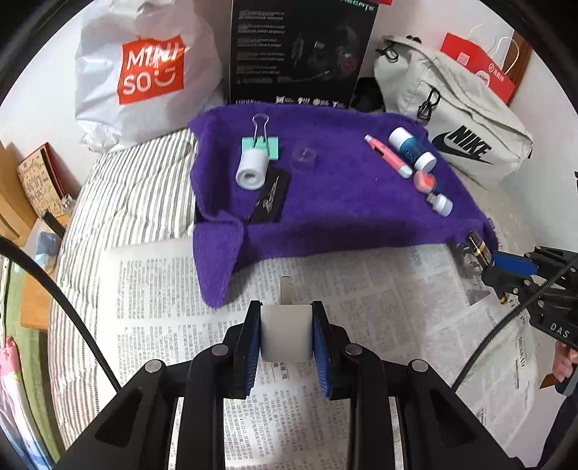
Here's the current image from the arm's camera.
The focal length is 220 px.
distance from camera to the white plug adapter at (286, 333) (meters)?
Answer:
0.099 meters
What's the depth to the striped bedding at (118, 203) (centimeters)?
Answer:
20.0 centimeters
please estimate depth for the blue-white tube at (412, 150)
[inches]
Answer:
10.1 inches
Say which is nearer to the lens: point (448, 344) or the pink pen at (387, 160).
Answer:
Point (448, 344)
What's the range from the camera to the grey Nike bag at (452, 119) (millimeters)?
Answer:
241 millimeters
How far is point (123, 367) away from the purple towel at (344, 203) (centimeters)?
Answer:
25.5 centimeters
